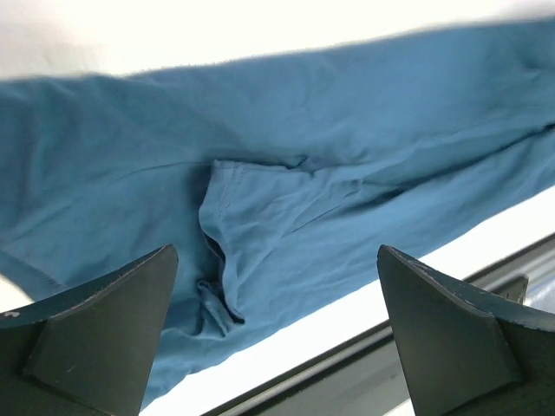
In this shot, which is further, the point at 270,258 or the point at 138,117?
the point at 270,258

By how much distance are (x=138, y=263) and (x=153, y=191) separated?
108mm

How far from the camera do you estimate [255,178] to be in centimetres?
24.6

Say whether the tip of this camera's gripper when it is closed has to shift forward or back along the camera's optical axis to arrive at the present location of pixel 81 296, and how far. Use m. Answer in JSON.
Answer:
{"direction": "back", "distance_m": 0.059}

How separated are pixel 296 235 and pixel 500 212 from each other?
0.306 m

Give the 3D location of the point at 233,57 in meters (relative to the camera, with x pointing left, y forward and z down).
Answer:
(0.023, 0.212, -0.100)

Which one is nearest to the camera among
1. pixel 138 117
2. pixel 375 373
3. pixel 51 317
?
pixel 51 317

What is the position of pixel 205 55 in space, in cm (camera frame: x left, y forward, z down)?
(4.0, 20.5, -9.7)

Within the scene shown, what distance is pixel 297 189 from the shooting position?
0.862ft

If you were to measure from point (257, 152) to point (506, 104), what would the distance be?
0.896 ft

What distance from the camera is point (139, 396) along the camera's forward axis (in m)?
0.113

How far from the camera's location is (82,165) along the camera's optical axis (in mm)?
196

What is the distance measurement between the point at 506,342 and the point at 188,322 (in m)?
0.232

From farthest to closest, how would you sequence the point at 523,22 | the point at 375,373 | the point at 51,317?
the point at 375,373 > the point at 523,22 > the point at 51,317

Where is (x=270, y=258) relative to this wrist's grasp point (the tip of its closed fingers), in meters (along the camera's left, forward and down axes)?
(-0.001, 0.126, 0.017)

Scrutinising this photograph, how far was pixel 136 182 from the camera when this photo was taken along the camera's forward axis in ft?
0.694

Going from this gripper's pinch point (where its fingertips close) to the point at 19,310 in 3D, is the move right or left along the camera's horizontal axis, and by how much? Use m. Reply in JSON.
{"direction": "left", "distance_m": 0.059}

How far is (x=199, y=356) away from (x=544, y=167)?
1.433 ft

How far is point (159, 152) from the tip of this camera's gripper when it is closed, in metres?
0.108

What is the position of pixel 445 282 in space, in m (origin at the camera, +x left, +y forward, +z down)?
(-0.051, 0.098, 0.019)

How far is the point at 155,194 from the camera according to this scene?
0.719ft

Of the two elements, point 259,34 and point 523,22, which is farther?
point 523,22

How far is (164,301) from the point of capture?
0.442 ft

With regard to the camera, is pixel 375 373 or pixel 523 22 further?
pixel 375 373

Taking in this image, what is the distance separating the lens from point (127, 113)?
0.196 meters

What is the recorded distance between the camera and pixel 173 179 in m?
0.221

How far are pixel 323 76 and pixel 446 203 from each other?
0.196 metres
